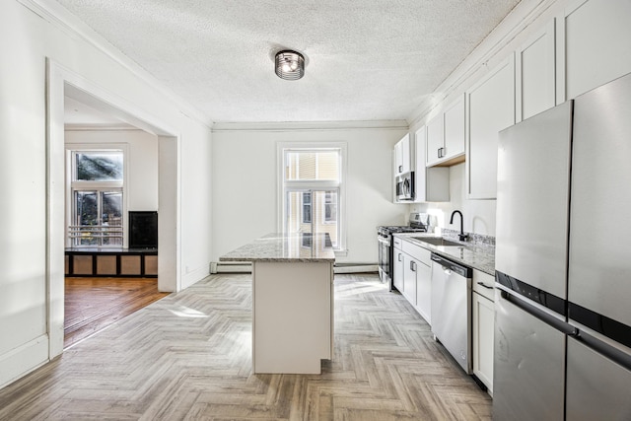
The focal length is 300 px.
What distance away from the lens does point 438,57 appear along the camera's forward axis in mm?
3027

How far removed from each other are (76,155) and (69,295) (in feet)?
9.61

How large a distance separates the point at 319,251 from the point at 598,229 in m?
1.61

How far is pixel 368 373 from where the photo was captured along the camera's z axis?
2.20 metres

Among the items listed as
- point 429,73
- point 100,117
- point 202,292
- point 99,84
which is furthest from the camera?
point 100,117

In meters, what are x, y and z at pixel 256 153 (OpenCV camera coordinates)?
(-1.07, -1.04, 5.42)

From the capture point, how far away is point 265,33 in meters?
2.59

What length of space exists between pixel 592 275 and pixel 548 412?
602 mm

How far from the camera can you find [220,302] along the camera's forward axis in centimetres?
382

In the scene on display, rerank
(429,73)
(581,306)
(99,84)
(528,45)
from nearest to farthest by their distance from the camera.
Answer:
(581,306) → (528,45) → (99,84) → (429,73)

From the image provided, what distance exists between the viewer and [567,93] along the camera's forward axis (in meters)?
1.67

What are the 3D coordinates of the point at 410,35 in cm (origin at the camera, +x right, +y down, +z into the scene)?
(84, -155, 263)

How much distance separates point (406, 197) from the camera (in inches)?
173

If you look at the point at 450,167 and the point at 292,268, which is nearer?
the point at 292,268

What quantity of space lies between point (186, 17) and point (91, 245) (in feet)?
16.0

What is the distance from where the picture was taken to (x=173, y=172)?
4.25 m

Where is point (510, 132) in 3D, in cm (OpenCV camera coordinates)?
(95, -38, 145)

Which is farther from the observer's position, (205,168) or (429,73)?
(205,168)

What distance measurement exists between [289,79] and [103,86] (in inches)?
70.0

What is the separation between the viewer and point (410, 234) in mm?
4094

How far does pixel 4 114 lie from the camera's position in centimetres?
200

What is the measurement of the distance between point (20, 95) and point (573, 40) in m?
3.54

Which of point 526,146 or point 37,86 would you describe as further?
point 37,86
